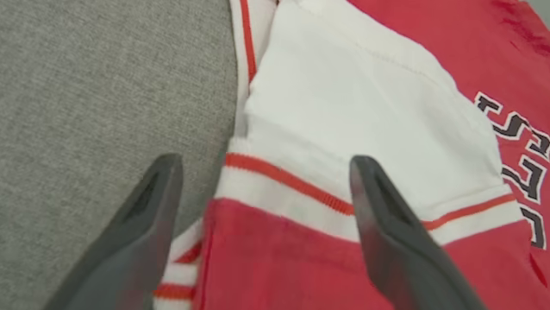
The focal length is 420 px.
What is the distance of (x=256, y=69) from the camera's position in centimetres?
16.5

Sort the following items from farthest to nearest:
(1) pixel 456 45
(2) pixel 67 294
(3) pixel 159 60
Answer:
1. (1) pixel 456 45
2. (3) pixel 159 60
3. (2) pixel 67 294

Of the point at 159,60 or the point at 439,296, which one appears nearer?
the point at 439,296

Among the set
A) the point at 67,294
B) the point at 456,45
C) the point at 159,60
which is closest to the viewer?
the point at 67,294

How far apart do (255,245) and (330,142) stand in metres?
0.051

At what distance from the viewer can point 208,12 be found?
0.548 feet

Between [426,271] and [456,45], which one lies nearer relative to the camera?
[426,271]

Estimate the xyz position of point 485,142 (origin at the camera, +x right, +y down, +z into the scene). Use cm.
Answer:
(10.2, -0.6, 20.5)

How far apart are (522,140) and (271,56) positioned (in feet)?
0.541

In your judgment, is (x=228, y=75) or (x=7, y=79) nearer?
(x=7, y=79)

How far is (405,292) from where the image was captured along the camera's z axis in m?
0.076

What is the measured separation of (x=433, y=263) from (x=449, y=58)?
0.185 metres

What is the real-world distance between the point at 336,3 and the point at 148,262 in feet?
0.513

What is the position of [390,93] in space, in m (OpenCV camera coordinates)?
(0.052, -0.028, 0.189)

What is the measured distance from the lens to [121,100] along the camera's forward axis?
13.8 cm

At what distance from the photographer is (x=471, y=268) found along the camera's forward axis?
0.591 feet

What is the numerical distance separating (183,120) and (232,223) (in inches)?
1.66

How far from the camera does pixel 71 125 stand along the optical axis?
12.8 cm

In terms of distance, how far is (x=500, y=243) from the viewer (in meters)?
0.189

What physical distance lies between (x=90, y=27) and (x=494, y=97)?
0.216 m

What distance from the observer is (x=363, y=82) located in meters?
0.183

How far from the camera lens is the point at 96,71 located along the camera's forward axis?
0.137 m

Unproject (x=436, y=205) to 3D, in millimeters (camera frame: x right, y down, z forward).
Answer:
(69, 21, 179)
